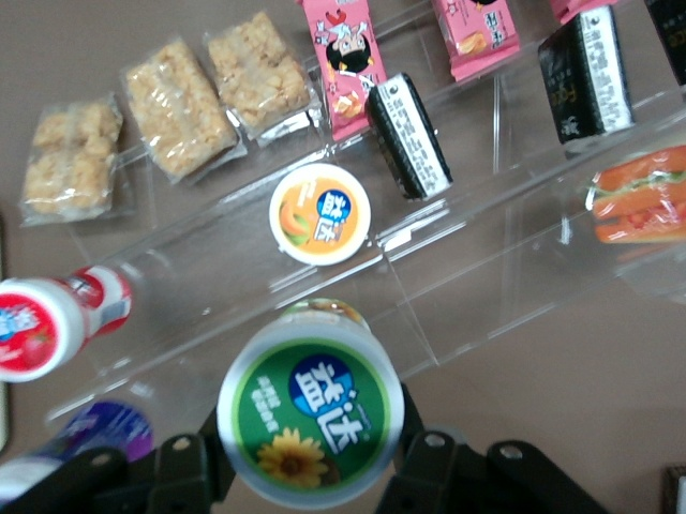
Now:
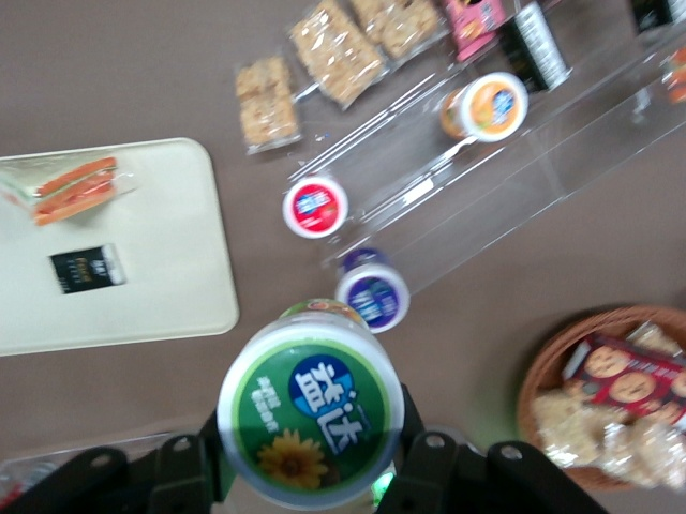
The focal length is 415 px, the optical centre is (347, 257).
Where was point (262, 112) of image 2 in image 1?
[54, 172]
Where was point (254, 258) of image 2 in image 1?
hidden
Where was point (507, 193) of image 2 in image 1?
[401, 321]
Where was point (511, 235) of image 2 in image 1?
[404, 378]
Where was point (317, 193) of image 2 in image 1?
[21, 309]
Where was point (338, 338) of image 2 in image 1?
moved
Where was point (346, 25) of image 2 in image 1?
[190, 77]
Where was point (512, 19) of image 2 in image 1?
[374, 90]
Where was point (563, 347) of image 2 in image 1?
out of view
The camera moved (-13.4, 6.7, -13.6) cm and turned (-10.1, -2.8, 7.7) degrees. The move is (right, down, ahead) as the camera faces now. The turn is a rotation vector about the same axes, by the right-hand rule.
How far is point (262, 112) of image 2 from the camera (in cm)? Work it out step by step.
Same point in image 1: (54, 172)
Lens distortion: small
Without the rotation = (54, 172) rotated by (10.1, 2.8, -7.7) degrees = (58, 137)
Shift in x = 58 - 262 = -204 px
Pixels from centre = 58 - 347 = -289 px
Depth = (focal length · move right - pixels from centre · move ahead) / shift = (415 · (-13.4) - (-289) · (-13.6)) / (-204) = (-5561 - 3930.4) / (-204) = -9491.4 / (-204) = 46.5 cm
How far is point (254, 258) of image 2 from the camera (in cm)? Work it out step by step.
Same point in image 1: hidden, so can't triangulate
Depth ≈ 55.8 cm
